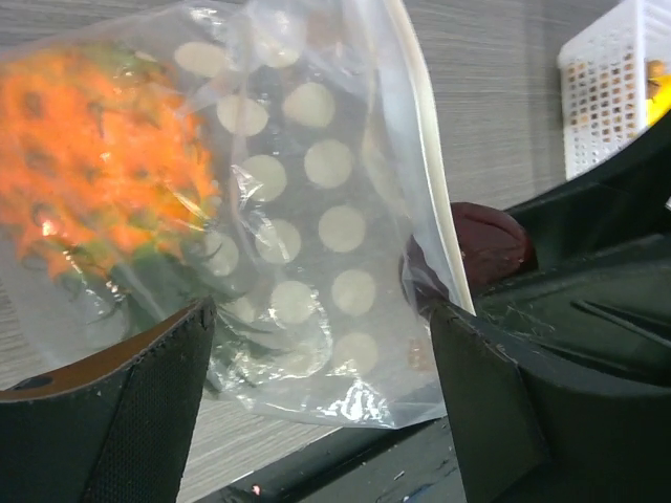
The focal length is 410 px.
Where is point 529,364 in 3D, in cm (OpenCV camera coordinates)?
(4.0, 2.3, 8.6)

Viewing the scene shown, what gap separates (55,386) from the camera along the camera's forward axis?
7.3 cm

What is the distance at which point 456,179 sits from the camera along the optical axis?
42.3cm

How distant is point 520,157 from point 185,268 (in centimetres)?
40.8

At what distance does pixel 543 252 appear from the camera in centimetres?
18.3

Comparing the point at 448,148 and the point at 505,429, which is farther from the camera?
the point at 448,148

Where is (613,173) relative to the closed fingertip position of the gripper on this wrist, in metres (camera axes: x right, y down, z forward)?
(0.115, -0.051, 0.015)

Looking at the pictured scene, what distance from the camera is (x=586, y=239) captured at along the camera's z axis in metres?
0.178

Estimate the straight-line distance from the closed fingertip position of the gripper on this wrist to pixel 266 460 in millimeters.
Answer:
221

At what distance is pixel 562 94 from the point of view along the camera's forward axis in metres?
0.527

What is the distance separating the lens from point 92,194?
227 mm

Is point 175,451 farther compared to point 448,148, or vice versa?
point 448,148

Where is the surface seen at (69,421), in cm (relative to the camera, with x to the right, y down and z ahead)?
(-4.2, 2.6, 6.4)

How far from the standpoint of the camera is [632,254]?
129mm

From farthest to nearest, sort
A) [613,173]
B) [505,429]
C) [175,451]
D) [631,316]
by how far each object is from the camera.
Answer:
[613,173]
[631,316]
[175,451]
[505,429]

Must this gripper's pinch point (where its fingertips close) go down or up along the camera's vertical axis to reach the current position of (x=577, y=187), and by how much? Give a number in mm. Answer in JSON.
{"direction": "up", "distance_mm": 46}

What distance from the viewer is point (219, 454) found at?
29.2cm

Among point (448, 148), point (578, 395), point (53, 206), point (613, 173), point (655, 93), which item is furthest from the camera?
point (655, 93)

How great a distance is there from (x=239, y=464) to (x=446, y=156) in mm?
331

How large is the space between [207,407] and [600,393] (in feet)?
0.902

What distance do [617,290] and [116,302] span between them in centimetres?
24.5

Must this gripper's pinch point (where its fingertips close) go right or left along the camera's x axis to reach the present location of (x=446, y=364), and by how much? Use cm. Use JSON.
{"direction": "right", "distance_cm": 3.8}

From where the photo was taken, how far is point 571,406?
0.214 ft

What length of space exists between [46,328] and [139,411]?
0.191m

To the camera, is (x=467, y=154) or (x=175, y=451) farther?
(x=467, y=154)

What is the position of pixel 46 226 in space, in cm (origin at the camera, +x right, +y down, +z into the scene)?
(-15.9, -1.5, 22.3)

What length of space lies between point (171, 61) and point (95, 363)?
0.223 meters
